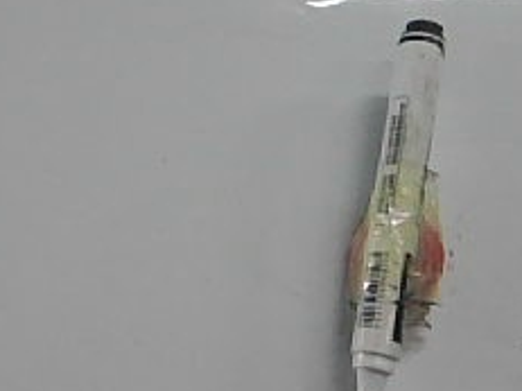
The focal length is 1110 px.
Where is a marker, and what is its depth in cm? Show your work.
Location: (396, 254)
Edges: (355, 232), (439, 232)
Span in pixels = 439 - 355 = 84 px
Real span ≈ 2.7 cm
Depth = focal length × real span / span in pixels = 1110 × 2.7 / 84 = 35.7 cm
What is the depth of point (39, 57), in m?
0.385
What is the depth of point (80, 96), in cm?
38.0
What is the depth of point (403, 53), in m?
0.359
